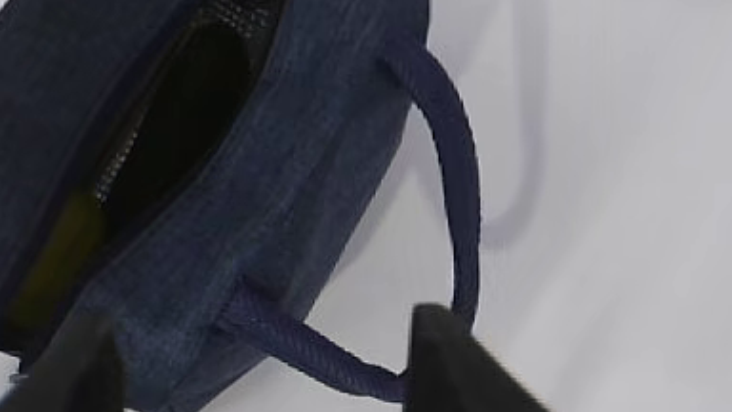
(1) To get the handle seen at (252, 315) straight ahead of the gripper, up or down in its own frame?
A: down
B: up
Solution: A
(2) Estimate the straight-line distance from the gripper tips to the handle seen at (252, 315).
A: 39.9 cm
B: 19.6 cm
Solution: B
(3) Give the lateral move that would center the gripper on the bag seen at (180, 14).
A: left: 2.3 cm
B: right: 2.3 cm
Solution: A
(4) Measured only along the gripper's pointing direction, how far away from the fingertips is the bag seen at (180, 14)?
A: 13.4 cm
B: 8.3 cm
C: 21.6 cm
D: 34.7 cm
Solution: C
